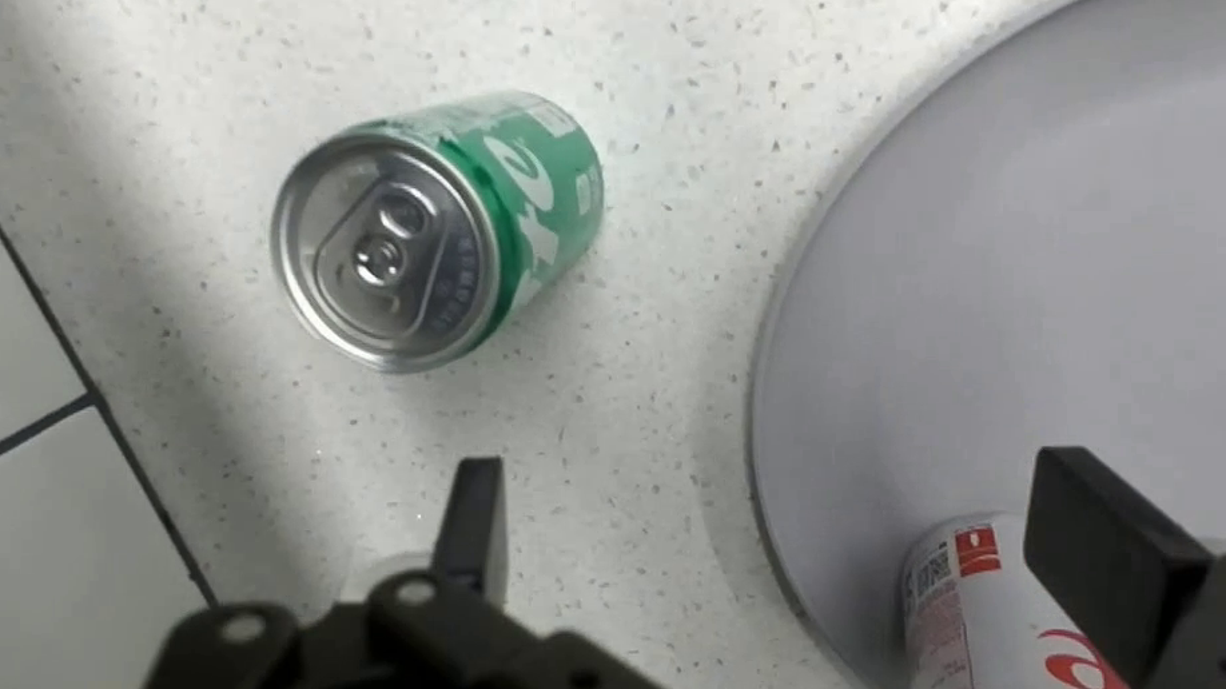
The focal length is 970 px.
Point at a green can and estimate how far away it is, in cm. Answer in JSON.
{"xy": [444, 231], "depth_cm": 21.0}
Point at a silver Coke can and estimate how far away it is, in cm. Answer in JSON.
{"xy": [1004, 625], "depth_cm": 25.4}
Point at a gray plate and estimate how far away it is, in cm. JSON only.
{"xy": [1098, 246], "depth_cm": 27.3}
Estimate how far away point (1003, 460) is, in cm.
30.1
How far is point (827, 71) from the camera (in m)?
0.28
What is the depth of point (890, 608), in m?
0.33
